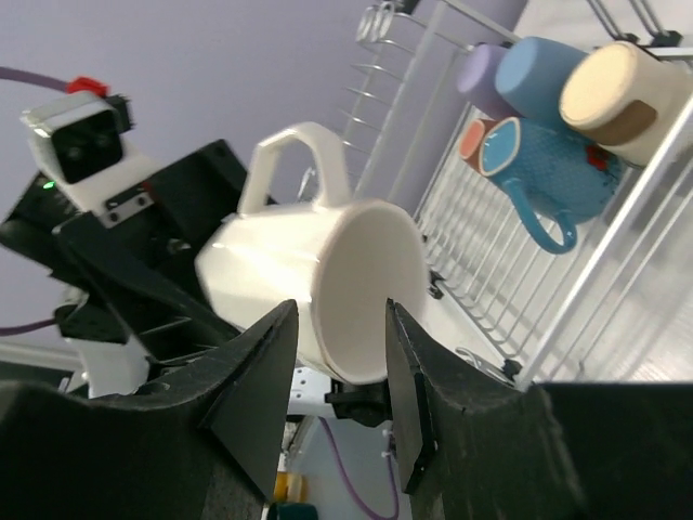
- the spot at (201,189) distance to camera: 29 cm.
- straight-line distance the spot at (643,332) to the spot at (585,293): 9 cm.
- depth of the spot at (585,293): 33 cm.
